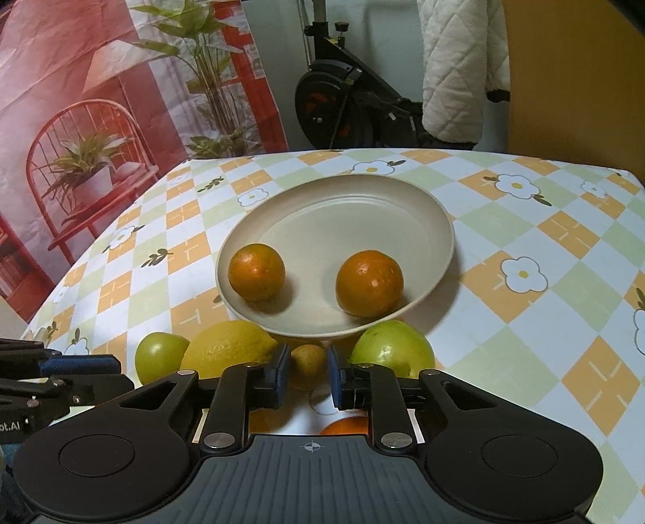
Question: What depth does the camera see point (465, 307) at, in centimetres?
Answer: approximately 19.2 centimetres

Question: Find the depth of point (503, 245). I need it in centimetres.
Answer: approximately 21.9 centimetres

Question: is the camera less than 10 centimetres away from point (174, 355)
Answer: no

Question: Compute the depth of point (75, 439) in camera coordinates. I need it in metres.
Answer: approximately 0.042 metres

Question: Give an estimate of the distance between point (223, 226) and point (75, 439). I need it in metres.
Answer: approximately 0.328 metres

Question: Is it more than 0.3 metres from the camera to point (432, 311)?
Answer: no

